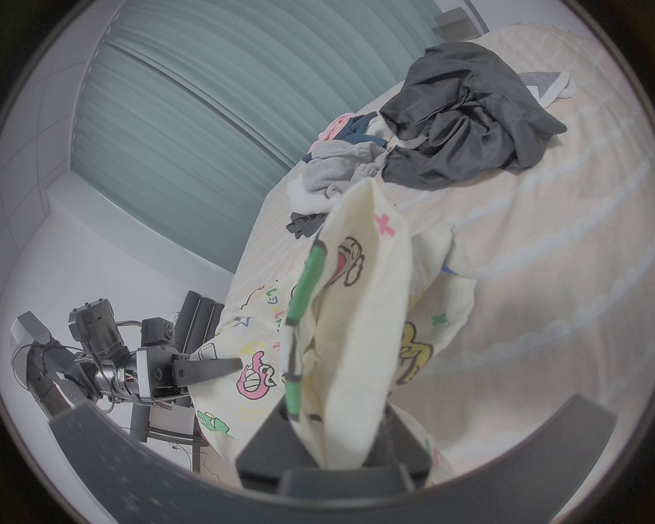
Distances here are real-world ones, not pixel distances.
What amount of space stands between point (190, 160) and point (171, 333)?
1686mm

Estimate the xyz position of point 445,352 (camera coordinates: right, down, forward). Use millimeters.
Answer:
(109, 83, 133)

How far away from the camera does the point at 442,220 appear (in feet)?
0.652

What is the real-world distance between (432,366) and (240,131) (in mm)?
1607

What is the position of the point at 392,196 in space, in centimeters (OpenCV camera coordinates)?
(11.5, -11.5, 29.0)

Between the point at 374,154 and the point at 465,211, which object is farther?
the point at 374,154

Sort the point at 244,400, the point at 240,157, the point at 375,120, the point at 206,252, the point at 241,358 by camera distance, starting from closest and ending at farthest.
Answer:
the point at 244,400, the point at 241,358, the point at 375,120, the point at 240,157, the point at 206,252

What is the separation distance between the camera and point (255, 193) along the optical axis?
150.1 centimetres

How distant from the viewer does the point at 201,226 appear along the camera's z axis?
164.4 centimetres

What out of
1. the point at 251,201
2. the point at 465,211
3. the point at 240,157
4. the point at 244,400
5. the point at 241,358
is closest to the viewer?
the point at 244,400

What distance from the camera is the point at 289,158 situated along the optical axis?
1.262 metres

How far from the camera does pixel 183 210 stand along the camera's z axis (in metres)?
1.469

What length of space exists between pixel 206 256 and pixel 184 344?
1063 millimetres

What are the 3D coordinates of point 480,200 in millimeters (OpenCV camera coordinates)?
(189, -76, 168)

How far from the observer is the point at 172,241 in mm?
1683

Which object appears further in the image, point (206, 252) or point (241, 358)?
point (206, 252)

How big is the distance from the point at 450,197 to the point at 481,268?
0.113 m

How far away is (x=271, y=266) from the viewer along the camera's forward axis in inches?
20.36

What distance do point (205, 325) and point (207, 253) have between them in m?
0.856

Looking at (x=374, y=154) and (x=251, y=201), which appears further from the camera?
(x=251, y=201)

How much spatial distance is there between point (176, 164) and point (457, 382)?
201.3 centimetres

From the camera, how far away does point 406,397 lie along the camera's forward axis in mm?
134

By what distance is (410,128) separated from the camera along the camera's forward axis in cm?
21.6
